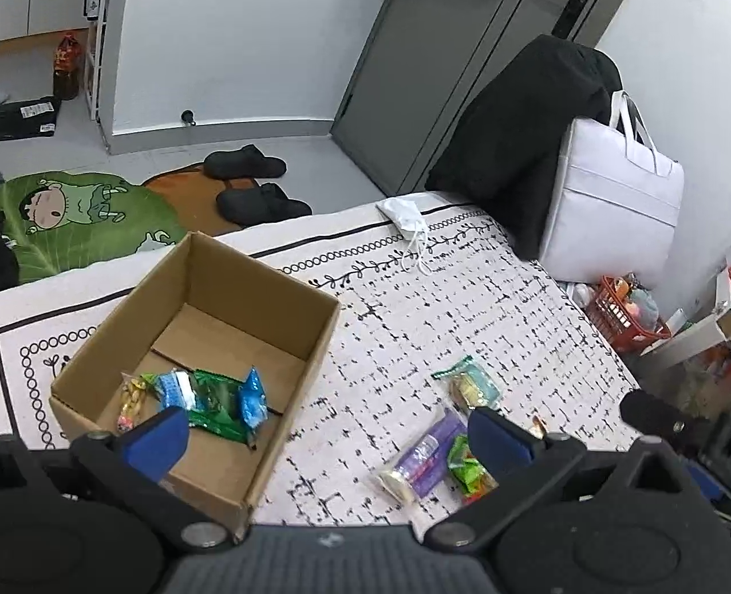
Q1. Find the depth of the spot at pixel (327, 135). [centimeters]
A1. approx. 171.6 cm

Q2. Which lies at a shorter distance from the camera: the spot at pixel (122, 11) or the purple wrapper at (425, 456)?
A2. the purple wrapper at (425, 456)

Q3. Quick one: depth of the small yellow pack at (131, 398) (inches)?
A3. approx. 12.1 in

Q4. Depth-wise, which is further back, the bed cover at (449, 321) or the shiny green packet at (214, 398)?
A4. the bed cover

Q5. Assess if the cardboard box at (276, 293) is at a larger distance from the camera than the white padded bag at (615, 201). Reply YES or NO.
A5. NO

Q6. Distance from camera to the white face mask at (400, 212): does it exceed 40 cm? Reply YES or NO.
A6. YES

